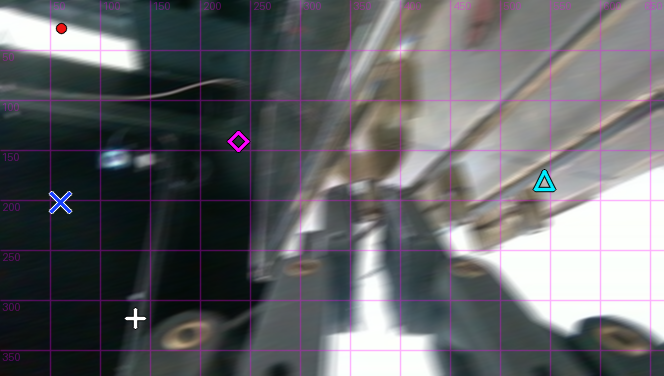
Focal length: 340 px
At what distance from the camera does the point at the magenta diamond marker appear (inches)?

Close to 52.6 in.

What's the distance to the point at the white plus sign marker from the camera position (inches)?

Close to 39.0 in.

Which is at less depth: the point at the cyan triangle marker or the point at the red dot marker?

The point at the cyan triangle marker, it seems.

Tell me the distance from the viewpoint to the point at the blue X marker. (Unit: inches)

The camera is 44.8 in from the point at the blue X marker.

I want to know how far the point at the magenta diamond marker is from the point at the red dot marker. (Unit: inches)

Roughly 51.0 in in a straight line.

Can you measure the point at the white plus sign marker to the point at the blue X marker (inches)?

Just about 19.6 in.

